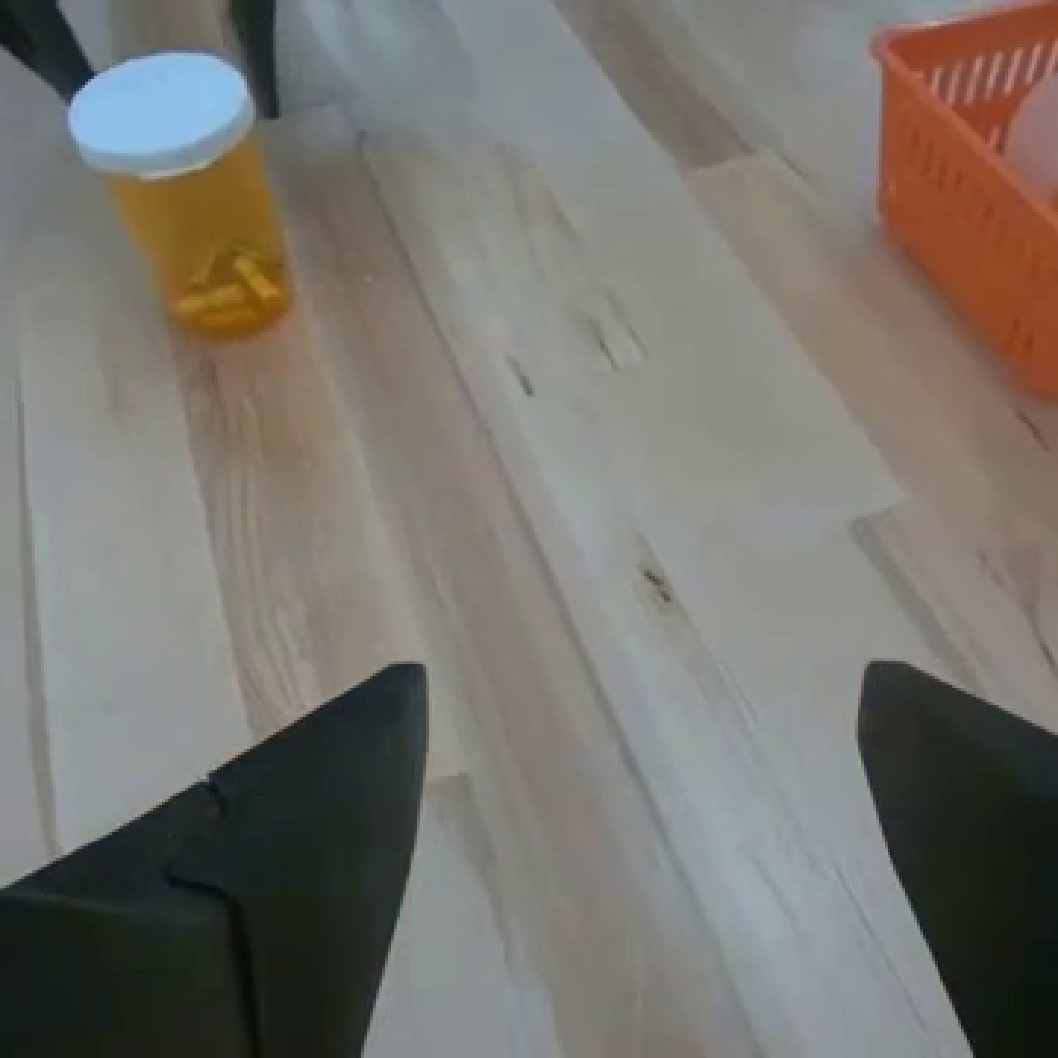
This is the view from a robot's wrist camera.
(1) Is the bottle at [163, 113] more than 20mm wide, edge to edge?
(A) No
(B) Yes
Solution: B
